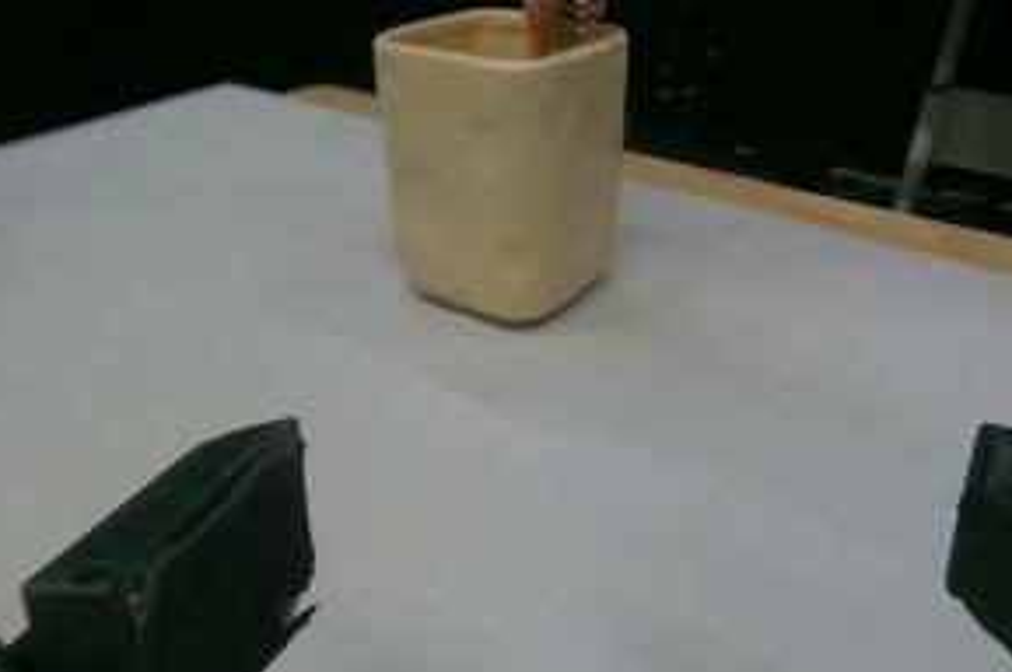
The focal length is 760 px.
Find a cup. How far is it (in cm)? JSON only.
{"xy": [506, 159], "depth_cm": 28.2}
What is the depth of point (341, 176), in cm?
47.6
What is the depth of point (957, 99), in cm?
147.8
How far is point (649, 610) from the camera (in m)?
0.217
